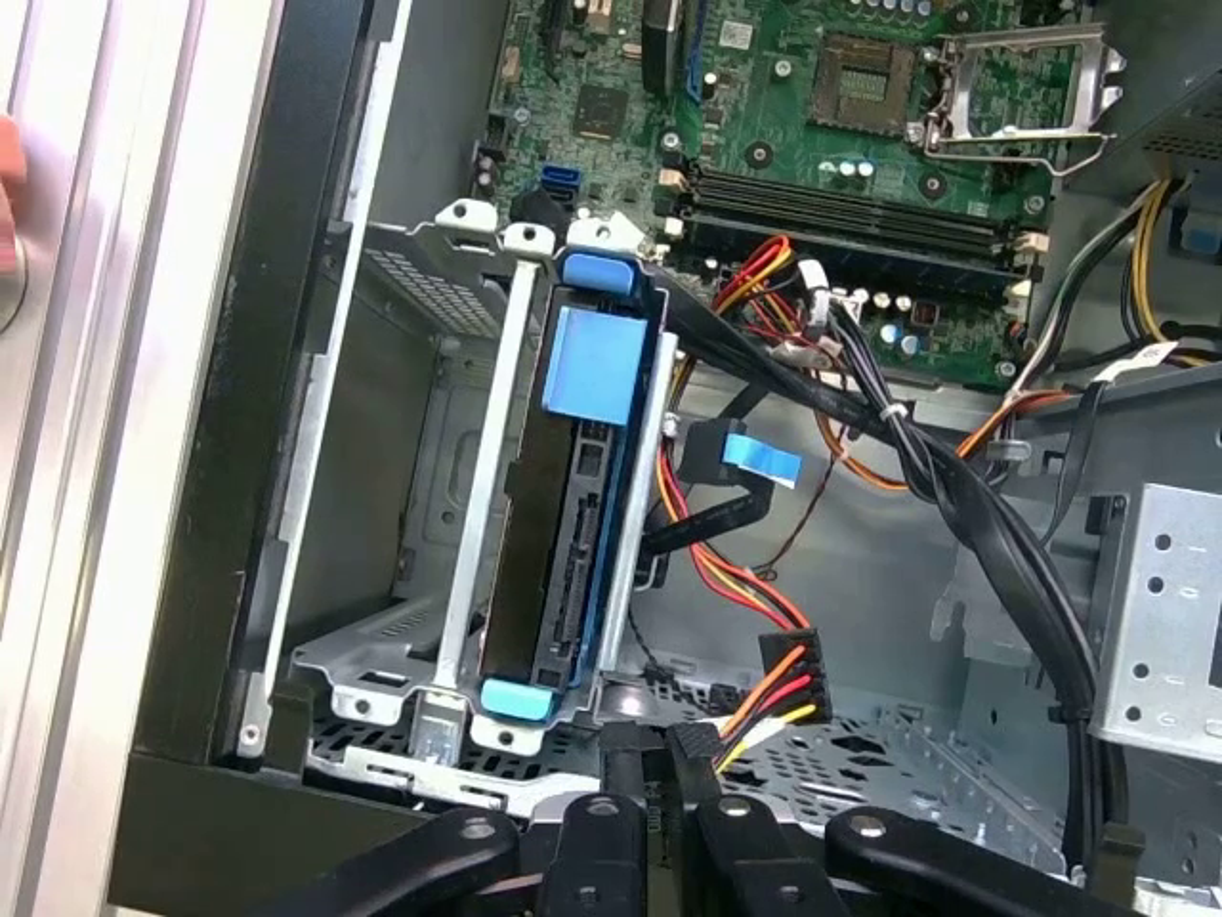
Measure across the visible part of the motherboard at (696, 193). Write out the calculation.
Real span: about 24.3 cm
Edges: (480, 193), (1051, 193)
Span in the image = 1051 - 480 = 571 px
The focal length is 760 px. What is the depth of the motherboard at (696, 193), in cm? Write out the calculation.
Distance = focal length * real span / span in the image = 760 * 24.3 / 571 = 32.3 cm
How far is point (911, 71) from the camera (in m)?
0.323
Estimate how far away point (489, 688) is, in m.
0.177
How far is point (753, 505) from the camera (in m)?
0.201
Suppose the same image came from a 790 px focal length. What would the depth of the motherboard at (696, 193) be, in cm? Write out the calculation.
Distance = focal length * real span / span in the image = 790 * 24.3 / 571 = 33.6 cm
